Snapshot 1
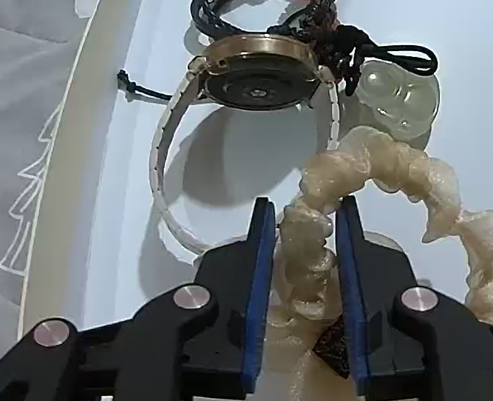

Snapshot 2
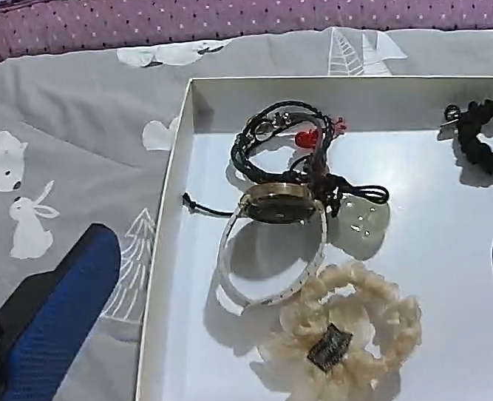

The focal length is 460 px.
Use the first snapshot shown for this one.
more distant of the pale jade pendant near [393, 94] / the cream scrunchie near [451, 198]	The pale jade pendant.
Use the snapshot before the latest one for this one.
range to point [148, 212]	168 mm.
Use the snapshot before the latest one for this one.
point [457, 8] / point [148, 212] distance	168 mm.
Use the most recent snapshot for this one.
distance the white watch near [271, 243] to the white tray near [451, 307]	117 mm.
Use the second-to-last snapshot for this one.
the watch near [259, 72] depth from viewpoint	149 mm.
